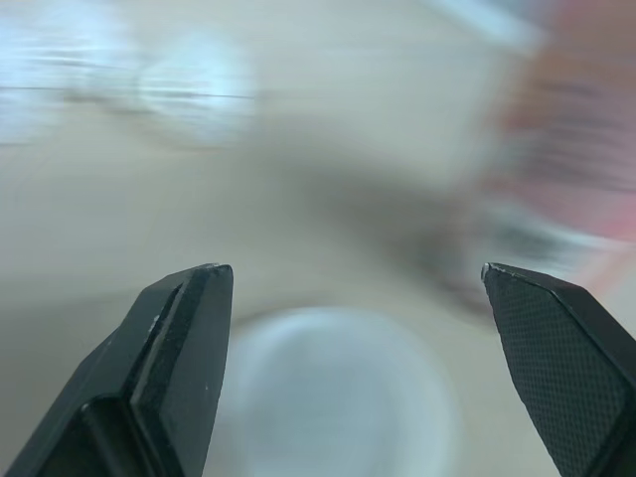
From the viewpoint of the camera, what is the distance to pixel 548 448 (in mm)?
75

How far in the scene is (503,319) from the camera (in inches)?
3.71

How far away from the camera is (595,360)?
0.062 meters

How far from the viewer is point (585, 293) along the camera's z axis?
7.4 centimetres

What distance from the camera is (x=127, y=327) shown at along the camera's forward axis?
0.211 ft

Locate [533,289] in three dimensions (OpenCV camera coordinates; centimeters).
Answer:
(4.5, 1.0, 8.0)

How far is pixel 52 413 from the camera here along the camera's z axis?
5.5 cm

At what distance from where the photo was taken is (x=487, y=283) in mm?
103

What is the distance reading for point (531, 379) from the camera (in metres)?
0.081

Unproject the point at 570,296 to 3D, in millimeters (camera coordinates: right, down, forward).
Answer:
(48, 11, 73)

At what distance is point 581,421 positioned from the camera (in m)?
0.065

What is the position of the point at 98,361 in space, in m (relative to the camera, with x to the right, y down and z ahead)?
(-0.033, 0.019, 0.059)
